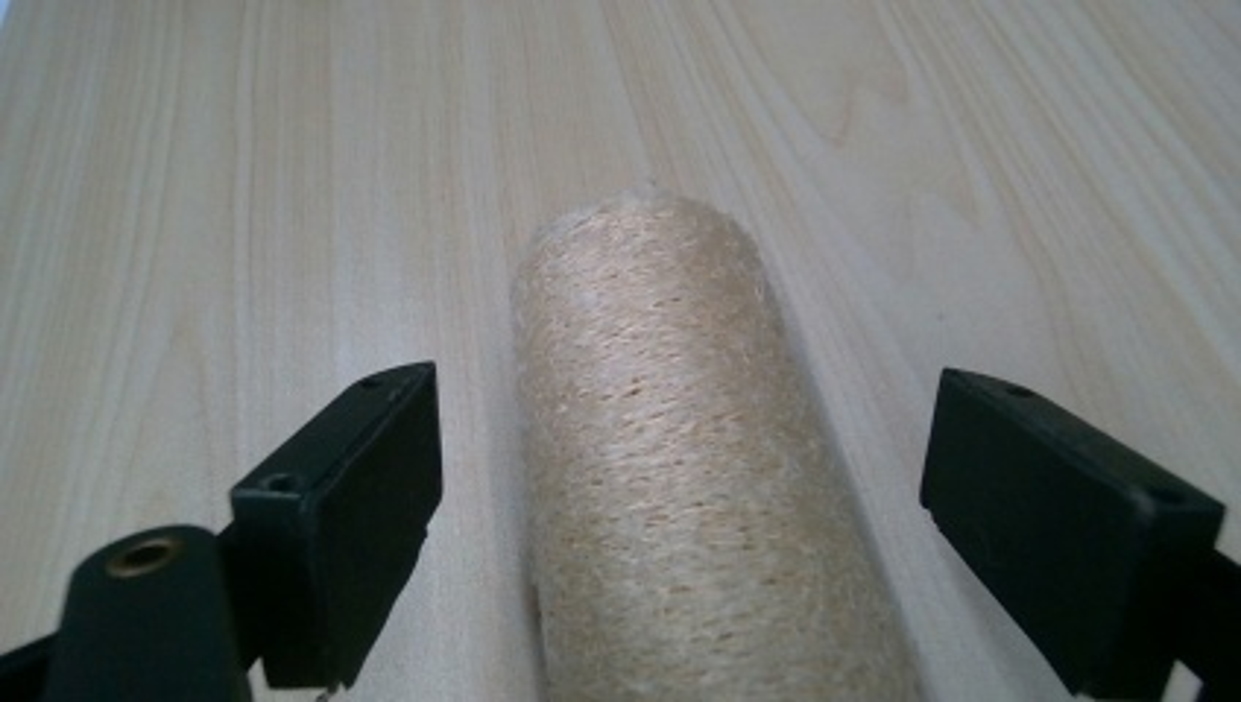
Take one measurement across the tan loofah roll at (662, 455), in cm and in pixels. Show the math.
Physical size ≈ 4.3 cm
Edges: (529, 467), (823, 441)
Size in the image = √((823 - 529)² + (467 - 441)²) = 295 px
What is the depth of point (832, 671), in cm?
6.9
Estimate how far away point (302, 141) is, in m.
0.173
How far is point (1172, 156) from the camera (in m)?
0.154
